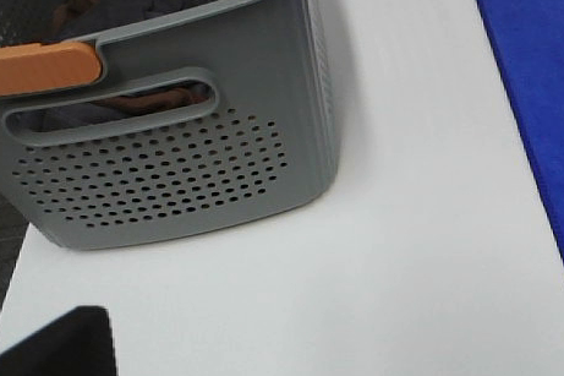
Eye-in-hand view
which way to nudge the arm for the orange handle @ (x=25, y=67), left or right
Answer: left
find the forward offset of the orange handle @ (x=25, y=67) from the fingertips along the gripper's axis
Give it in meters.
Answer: 0.204
